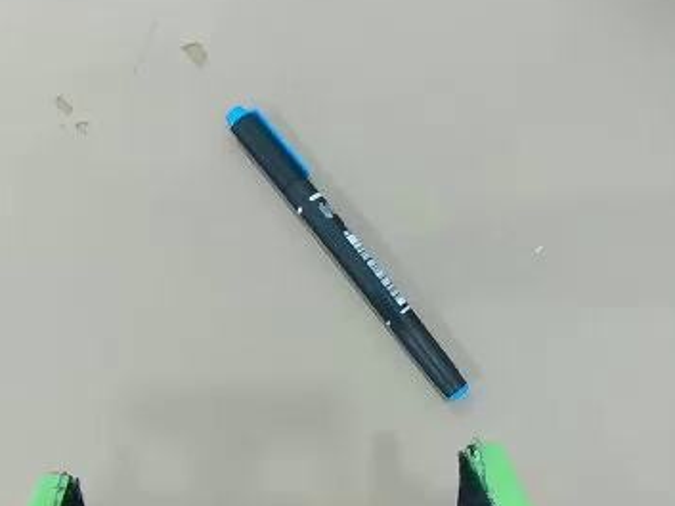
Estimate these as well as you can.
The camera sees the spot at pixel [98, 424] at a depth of 244 mm.
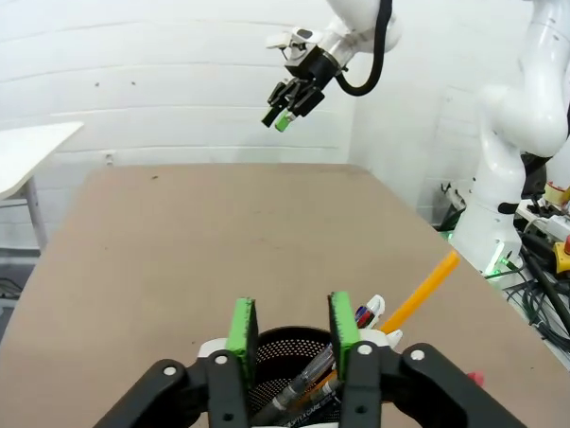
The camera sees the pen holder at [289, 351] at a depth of 201 mm.
